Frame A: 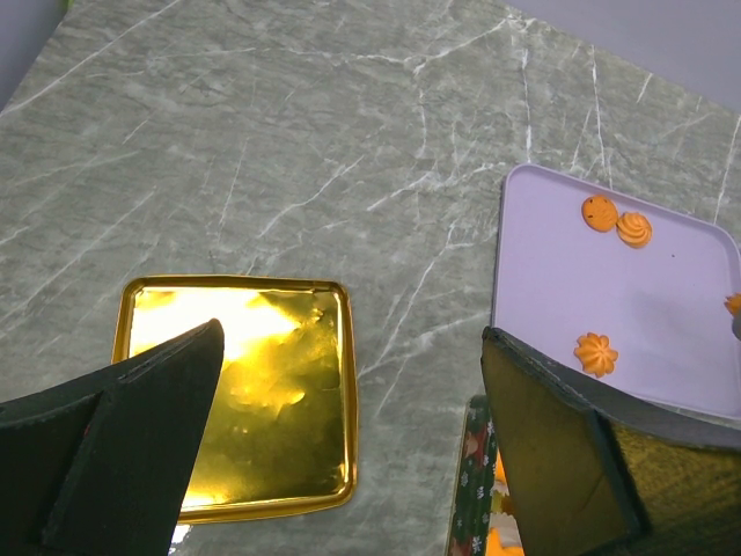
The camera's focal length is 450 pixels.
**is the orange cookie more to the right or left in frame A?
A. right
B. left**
A. right

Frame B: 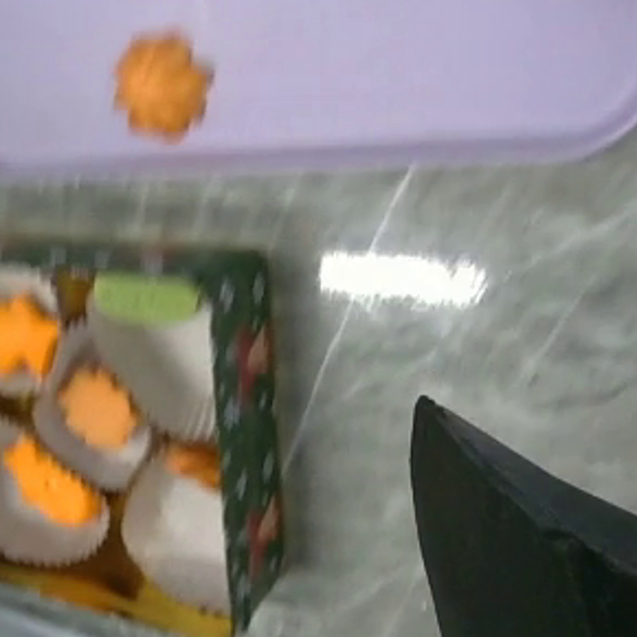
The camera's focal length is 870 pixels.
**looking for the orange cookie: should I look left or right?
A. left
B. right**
A. left

